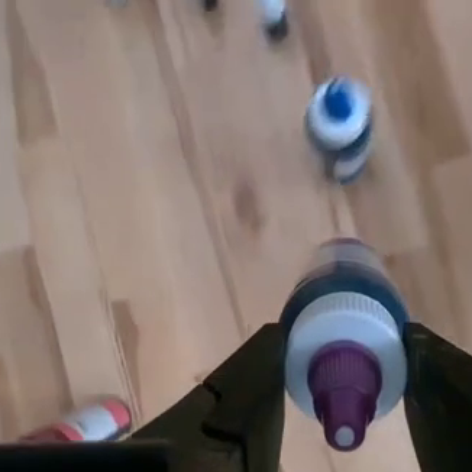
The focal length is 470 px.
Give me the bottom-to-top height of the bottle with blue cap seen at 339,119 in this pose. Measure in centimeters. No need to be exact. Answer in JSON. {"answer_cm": 10}
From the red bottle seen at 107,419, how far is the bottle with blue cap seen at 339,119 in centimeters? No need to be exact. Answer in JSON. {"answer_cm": 23}
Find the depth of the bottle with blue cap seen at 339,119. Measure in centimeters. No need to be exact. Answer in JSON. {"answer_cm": 22}
